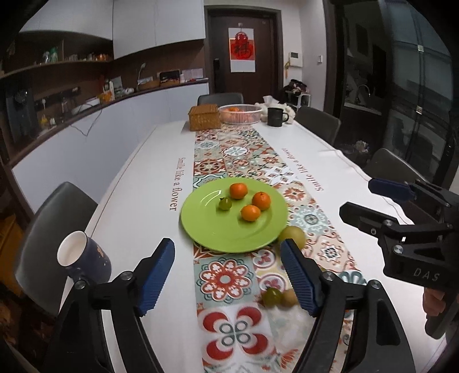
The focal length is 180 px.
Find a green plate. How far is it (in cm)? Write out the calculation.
Position in the image: (222, 231)
Edge pixels: (180, 216), (287, 213)
Size in the image = √((287 - 180)² + (216 - 213)²) = 107 px
Actual size ≈ 21.5 cm
Depth = focal length · actual size / size in the image = 180 · 21.5 / 107 = 36.2 cm
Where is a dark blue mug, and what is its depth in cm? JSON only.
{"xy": [83, 259], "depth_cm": 19.4}
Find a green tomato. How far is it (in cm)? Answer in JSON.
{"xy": [271, 297], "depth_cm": 21.0}
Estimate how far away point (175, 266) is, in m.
0.281
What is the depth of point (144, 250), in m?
0.306
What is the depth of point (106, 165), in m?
1.131
